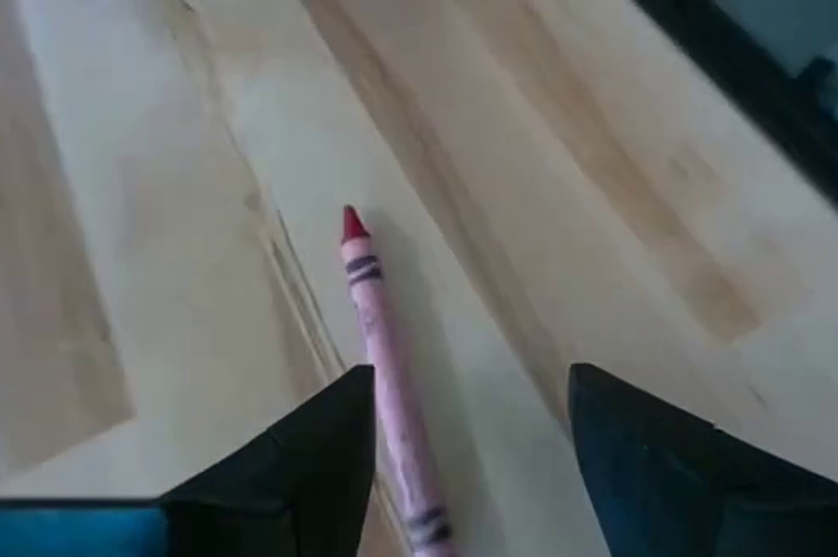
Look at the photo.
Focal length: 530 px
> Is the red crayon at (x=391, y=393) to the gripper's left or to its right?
Left
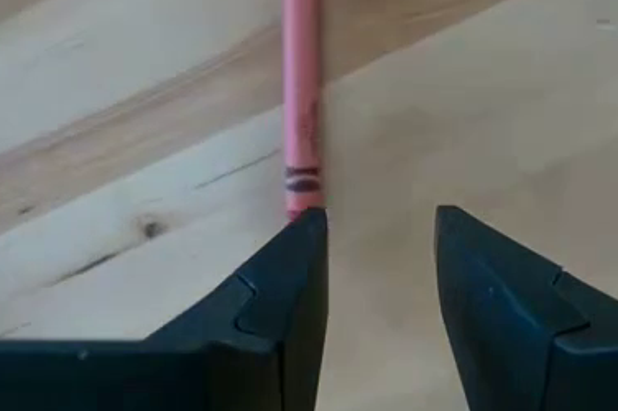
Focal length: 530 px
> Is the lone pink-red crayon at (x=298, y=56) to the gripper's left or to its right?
Left
